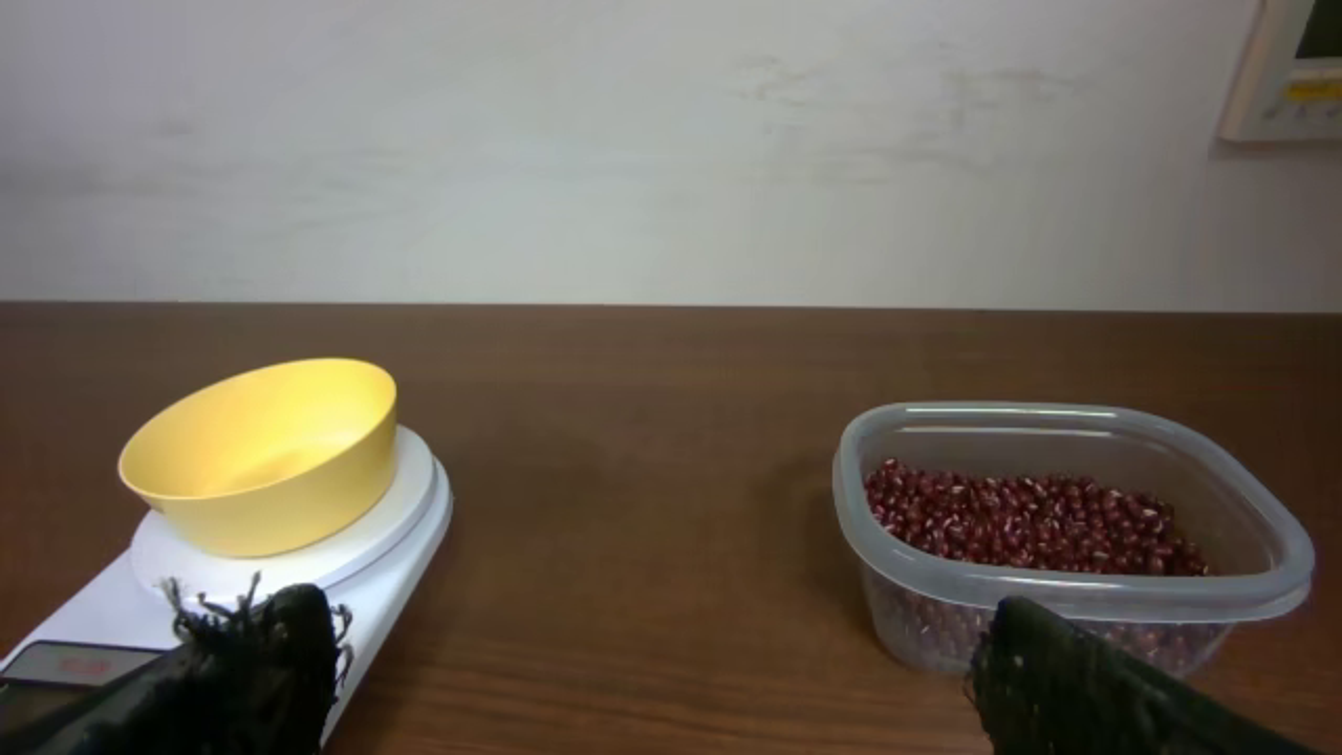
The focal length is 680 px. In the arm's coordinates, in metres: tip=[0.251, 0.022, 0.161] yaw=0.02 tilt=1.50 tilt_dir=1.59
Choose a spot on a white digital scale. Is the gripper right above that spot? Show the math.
White digital scale: pixel (105, 636)
Where the gripper would land: below the image
Gap right in the image ~ -0.252 m
Gap up in the image ~ 0.135 m
Image right, in the arm's axes = (cos(yaw), sin(yaw)) = (cos(0.02), sin(0.02)) = (1.000, 0.020)
Image up, in the arm's axes = (-sin(yaw), cos(yaw)) = (-0.020, 1.000)
Move = gap right * image right + gap up * image up = -0.252 * (1.000, 0.020) + 0.135 * (-0.020, 1.000) = (-0.255, 0.130) m
Goal = tip + move = (0.251, 0.022) + (-0.255, 0.130) = (-0.004, 0.152) m
Distance to move = sqrt((-0.255)**2 + 0.130**2) = 0.286 m
Lined up (within 0.02 m)? 0.286 >= 0.02, so no
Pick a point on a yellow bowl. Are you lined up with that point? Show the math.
Yellow bowl: pixel (258, 462)
Where the gripper would land: below the image
Gap right in the image ~ -0.226 m
Gap up in the image ~ 0.230 m
Image right, in the arm's axes = (cos(yaw), sin(yaw)) = (cos(0.02), sin(0.02)) = (1.000, 0.020)
Image up, in the arm's axes = (-sin(yaw), cos(yaw)) = (-0.020, 1.000)
Move = gap right * image right + gap up * image up = -0.226 * (1.000, 0.020) + 0.230 * (-0.020, 1.000) = (-0.231, 0.225) m
Goal = tip + move = (0.251, 0.022) + (-0.231, 0.225) = (0.020, 0.247) m
Distance to move = sqrt((-0.231)**2 + 0.225**2) = 0.322 m
Lined up (within 0.02 m)? 0.322 >= 0.02, so no
